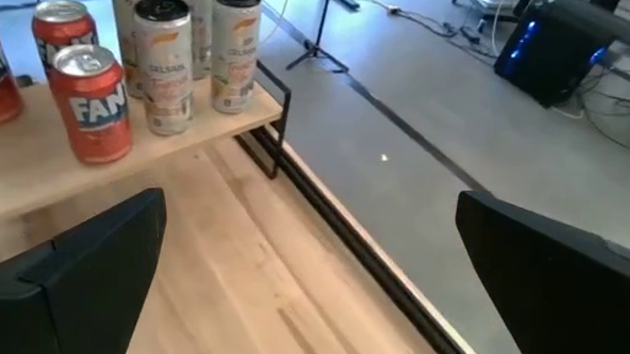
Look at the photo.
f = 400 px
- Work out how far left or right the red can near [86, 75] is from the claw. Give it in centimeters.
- 19.4 centimeters left.
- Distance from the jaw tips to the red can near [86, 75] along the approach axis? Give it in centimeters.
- 26.6 centimeters.
